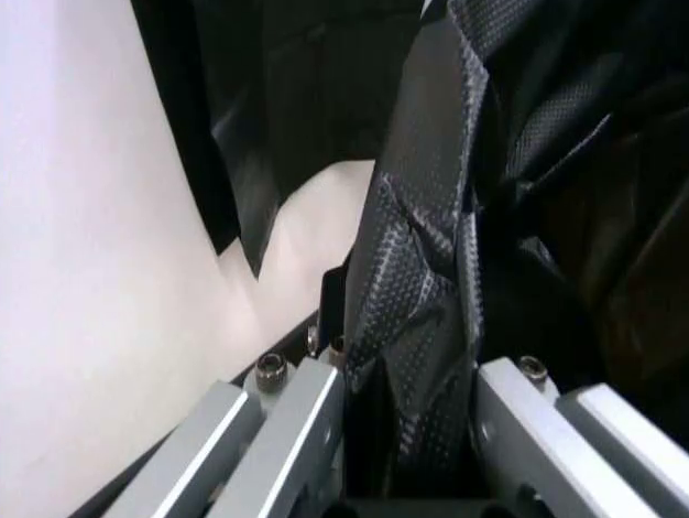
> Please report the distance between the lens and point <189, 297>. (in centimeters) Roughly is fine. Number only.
35
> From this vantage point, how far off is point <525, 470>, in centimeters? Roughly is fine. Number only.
7
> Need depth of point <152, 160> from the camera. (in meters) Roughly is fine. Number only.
0.28
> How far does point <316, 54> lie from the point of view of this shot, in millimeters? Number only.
327
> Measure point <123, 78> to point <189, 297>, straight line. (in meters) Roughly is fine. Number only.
0.16
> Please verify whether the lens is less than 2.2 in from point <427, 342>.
No
